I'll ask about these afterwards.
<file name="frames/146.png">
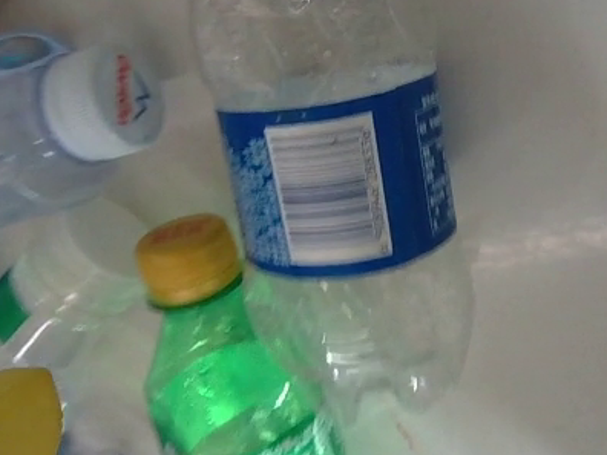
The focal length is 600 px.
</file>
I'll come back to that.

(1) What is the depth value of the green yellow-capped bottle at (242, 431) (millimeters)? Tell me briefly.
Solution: Approximately 183 mm.
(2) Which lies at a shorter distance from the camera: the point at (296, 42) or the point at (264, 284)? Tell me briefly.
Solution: The point at (296, 42) is the nearer one.
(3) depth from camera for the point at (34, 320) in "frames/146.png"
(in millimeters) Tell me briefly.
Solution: Roughly 206 mm from the viewpoint.
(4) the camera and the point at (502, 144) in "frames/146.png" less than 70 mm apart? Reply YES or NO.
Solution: NO
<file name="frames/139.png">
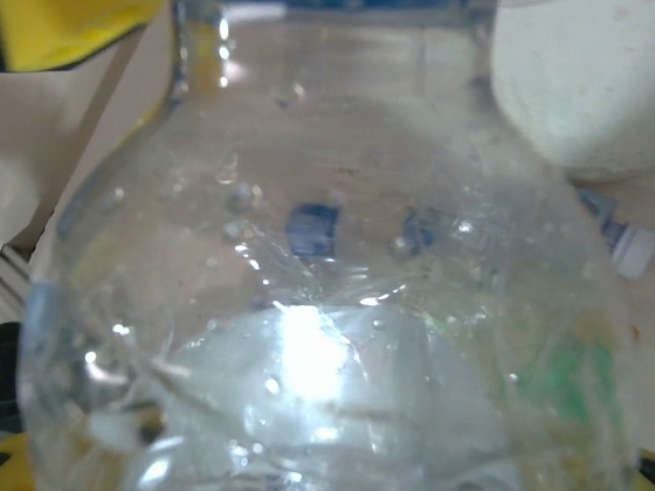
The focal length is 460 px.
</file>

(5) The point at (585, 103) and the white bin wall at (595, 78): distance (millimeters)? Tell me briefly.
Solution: Straight line: 22 mm.
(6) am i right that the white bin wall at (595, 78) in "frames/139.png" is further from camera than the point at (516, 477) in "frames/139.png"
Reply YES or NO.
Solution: YES
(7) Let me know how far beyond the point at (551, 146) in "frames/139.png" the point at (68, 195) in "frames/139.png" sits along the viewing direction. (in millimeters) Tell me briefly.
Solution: It's 350 mm farther away.
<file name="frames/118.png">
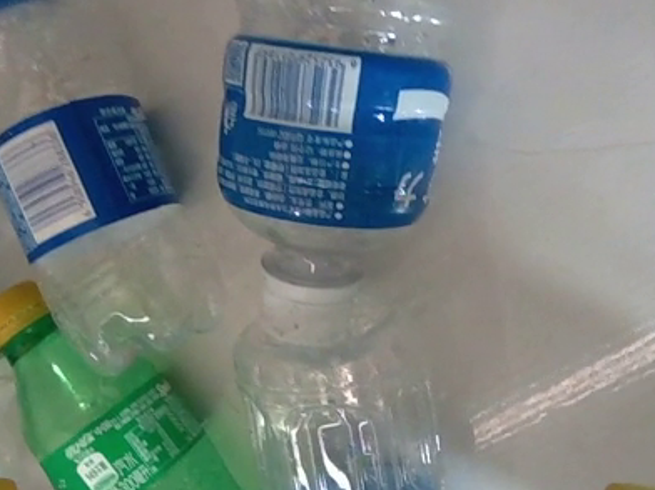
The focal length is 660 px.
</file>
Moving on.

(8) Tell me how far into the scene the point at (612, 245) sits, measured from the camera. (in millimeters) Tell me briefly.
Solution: Around 209 mm.
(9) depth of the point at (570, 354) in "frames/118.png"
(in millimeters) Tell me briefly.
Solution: Roughly 222 mm from the viewpoint.
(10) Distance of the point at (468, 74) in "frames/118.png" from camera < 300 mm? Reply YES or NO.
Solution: YES
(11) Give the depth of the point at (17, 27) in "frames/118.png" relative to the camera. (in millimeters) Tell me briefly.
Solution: The point at (17, 27) in "frames/118.png" sits about 214 mm away.
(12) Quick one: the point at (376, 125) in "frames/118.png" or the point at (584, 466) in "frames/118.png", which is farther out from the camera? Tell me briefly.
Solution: The point at (584, 466) in "frames/118.png" lies farther out.
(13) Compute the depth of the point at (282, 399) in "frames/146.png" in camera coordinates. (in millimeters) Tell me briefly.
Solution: I'd estimate 186 mm.
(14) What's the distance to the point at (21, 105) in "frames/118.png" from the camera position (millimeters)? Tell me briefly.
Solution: Maybe 206 mm.
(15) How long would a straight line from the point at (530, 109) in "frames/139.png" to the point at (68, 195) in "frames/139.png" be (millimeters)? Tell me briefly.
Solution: Around 608 mm.
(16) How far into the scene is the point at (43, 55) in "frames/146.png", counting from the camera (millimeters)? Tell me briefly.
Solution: The point at (43, 55) in "frames/146.png" sits about 172 mm away.
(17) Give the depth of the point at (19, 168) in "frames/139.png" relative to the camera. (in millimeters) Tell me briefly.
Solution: Somewhere near 633 mm.
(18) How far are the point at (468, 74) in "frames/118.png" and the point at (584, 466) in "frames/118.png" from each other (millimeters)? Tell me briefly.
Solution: Estimated: 141 mm.
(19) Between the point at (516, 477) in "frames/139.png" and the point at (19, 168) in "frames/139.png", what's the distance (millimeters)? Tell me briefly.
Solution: Close to 750 mm.
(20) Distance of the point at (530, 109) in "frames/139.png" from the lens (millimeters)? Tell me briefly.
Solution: The camera is 235 mm from the point at (530, 109) in "frames/139.png".
